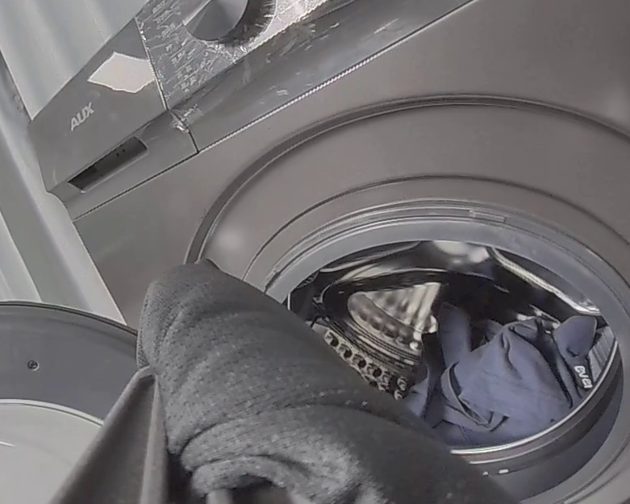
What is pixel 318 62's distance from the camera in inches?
9.38

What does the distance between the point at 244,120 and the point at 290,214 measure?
0.079m

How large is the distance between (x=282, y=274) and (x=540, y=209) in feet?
0.602

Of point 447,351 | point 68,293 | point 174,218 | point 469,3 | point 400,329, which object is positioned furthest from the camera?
point 68,293

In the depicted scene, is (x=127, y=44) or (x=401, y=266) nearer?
(x=127, y=44)

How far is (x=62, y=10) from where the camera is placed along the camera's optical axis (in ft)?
2.747

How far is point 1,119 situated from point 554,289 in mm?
1425

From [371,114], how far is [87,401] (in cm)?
32.9

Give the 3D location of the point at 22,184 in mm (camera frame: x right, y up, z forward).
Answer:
(-934, 186, 1124)

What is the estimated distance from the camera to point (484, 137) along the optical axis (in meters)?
0.240

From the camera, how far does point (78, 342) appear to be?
328mm

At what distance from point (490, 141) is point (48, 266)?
134.4cm

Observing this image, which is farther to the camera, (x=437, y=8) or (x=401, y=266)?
(x=401, y=266)

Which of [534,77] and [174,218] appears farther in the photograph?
[174,218]

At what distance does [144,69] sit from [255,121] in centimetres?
10.1

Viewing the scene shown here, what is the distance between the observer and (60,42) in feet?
2.886

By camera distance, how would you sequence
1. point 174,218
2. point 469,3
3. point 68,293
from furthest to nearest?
point 68,293 → point 174,218 → point 469,3

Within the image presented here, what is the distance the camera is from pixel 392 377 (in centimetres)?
69.4

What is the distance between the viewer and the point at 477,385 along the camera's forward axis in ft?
1.602

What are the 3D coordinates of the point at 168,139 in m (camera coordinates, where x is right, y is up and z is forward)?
(-0.110, 0.085, 0.301)

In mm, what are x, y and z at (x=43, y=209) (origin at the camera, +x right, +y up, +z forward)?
(-860, 107, 1162)

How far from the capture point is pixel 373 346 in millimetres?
711

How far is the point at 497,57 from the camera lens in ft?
0.689
